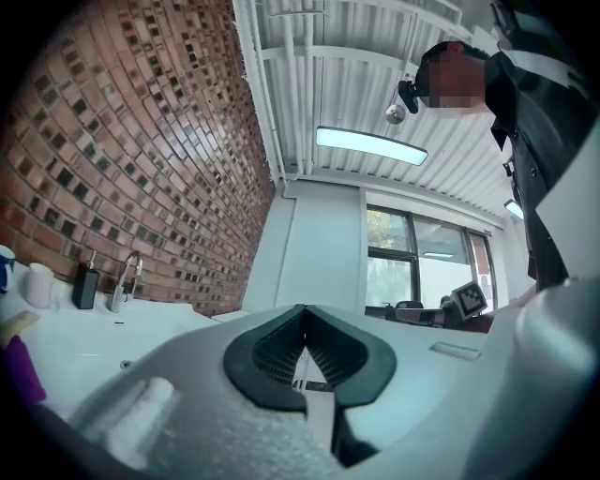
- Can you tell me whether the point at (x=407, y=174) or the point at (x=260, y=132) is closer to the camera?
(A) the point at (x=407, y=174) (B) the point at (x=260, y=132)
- B
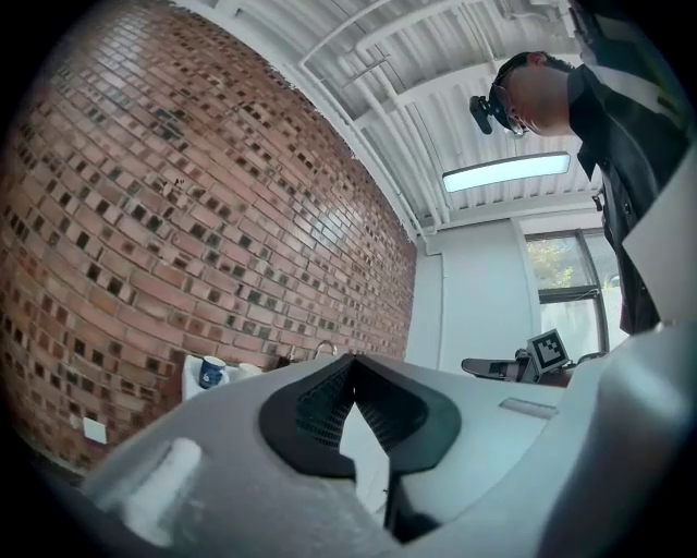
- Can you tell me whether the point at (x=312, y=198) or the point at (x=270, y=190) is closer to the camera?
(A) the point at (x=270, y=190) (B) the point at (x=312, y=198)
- A
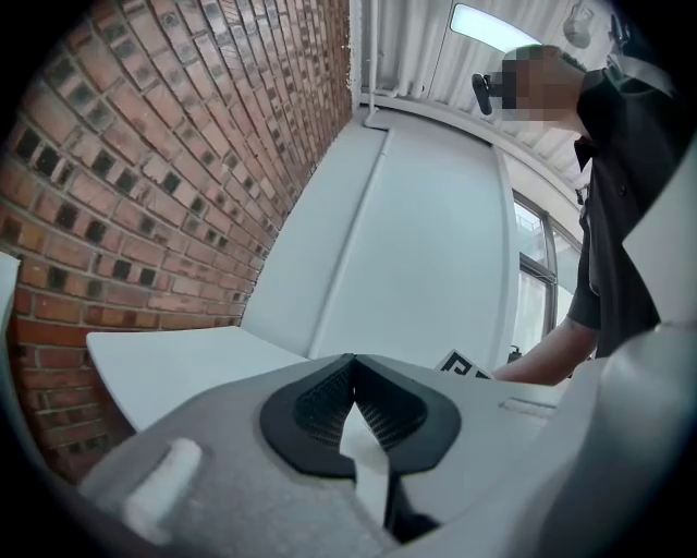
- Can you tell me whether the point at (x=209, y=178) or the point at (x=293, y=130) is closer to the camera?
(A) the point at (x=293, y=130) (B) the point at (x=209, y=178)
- B
